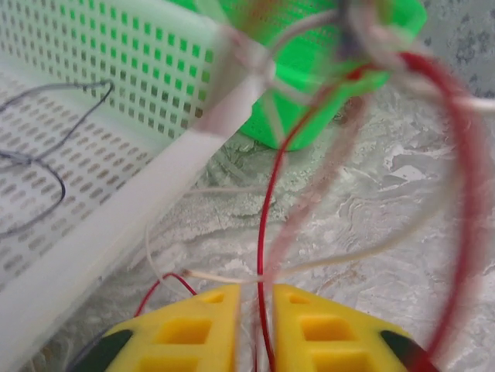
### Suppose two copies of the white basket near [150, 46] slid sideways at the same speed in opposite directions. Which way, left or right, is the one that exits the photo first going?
left

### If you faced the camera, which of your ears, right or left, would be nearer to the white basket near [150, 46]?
right

